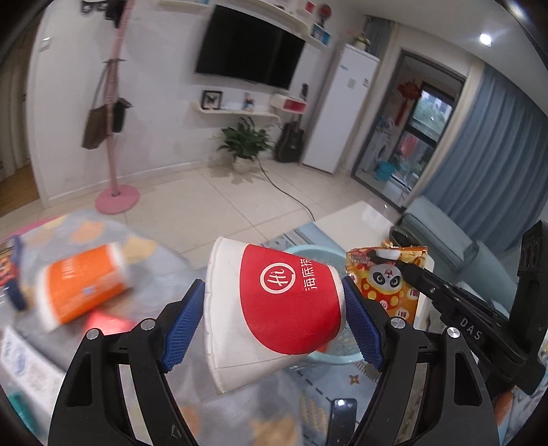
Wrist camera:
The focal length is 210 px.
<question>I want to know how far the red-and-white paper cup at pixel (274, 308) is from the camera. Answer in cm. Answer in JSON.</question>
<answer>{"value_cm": 10.2}</answer>
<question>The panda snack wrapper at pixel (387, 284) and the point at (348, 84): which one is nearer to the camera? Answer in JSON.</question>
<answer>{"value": "panda snack wrapper at pixel (387, 284)"}</answer>
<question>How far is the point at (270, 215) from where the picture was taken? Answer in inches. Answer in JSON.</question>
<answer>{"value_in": 64.5}</answer>
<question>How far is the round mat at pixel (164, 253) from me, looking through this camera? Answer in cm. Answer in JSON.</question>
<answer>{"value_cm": 23.8}</answer>
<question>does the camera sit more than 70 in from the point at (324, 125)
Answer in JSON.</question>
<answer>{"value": true}</answer>
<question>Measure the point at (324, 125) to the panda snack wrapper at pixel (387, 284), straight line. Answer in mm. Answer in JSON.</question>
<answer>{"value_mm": 2509}</answer>
